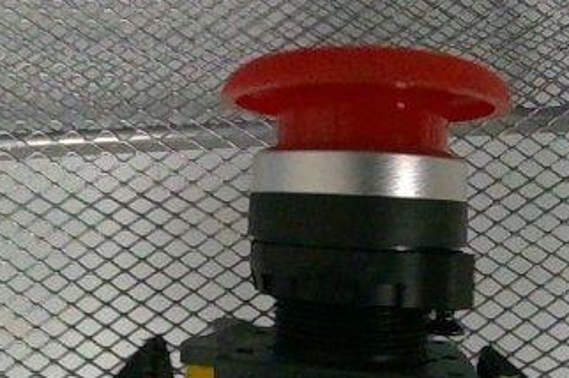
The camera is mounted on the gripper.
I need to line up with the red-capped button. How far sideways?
Right: 0.8 centimetres.
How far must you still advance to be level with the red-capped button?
1.2 centimetres.
